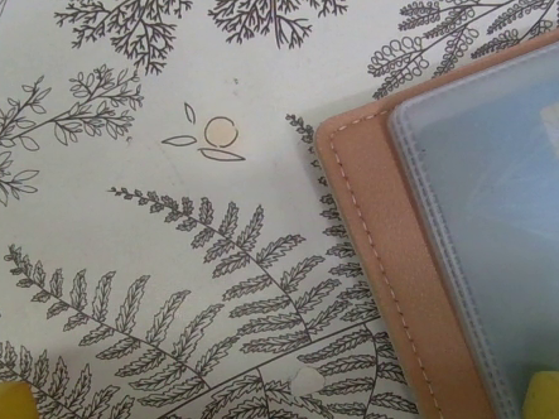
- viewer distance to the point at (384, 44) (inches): 4.3
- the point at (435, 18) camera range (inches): 4.3
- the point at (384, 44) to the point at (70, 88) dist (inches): 2.9
